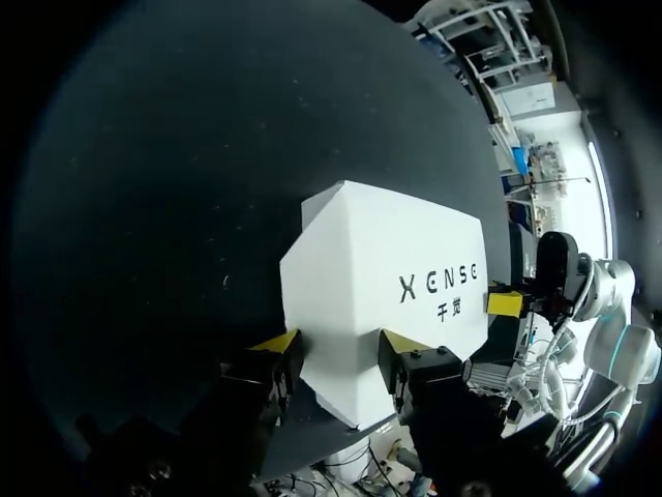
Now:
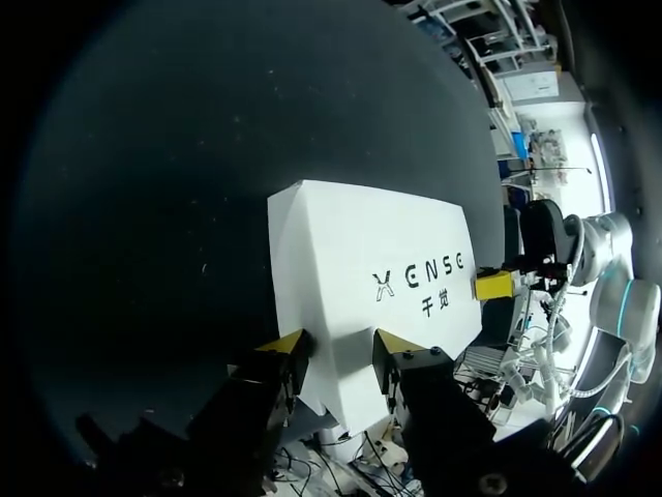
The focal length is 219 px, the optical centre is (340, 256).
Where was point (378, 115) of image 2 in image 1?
[396, 130]
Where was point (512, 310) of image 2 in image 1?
[518, 327]
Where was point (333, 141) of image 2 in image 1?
[357, 153]
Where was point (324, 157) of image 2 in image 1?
[349, 169]
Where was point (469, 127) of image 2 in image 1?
[474, 143]
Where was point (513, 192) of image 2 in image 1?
[514, 207]
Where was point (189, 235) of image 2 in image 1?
[211, 241]
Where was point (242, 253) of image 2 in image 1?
[268, 263]
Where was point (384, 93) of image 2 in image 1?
[399, 109]
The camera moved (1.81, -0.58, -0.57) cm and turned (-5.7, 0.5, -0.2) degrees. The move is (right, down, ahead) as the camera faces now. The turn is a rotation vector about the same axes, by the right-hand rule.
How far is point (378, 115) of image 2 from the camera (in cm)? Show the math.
Match in image 1: (396, 130)
Lens distortion: too large to triangulate
Depth by eye ≈ 18.5 cm
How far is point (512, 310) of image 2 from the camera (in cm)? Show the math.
Match in image 1: (518, 327)
Lens distortion: too large to triangulate
Depth by eye ≈ 85.0 cm
